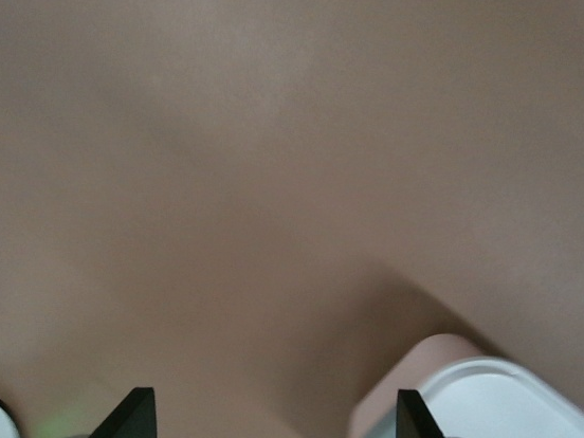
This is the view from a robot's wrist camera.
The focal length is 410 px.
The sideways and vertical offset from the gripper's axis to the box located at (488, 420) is 17 cm to the right and 10 cm down.
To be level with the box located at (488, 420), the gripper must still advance 19 cm.
